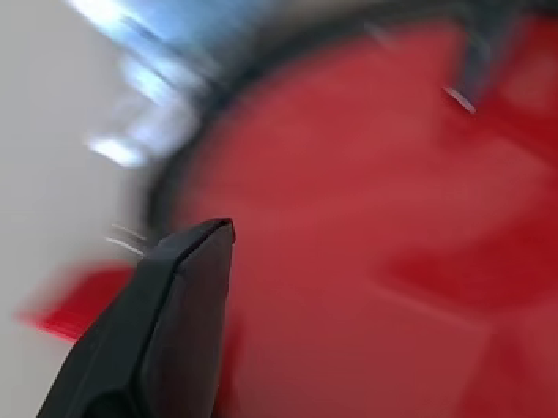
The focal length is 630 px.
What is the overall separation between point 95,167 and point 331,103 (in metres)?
0.080

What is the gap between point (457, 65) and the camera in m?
0.194

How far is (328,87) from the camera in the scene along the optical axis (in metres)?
0.220

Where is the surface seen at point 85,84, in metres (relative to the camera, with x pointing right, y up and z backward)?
(-0.063, 0.041, -0.215)

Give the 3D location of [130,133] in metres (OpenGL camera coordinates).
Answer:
(-0.046, 0.024, -0.204)

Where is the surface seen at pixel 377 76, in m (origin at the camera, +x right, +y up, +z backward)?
(0.035, 0.047, -0.218)

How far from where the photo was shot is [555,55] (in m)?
0.207

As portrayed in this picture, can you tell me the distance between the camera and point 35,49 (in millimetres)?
225

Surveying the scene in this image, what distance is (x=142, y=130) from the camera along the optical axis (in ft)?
0.671

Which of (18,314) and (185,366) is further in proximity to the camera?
(18,314)

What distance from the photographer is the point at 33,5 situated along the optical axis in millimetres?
236

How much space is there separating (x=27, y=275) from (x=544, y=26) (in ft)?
0.606

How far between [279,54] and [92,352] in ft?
0.521

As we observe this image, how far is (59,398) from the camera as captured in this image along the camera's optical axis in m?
0.079

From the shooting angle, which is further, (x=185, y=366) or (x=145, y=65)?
(x=145, y=65)

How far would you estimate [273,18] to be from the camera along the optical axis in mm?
232

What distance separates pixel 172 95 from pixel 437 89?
0.090 meters

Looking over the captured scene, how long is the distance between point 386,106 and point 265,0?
60mm

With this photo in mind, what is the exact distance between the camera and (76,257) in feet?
0.596
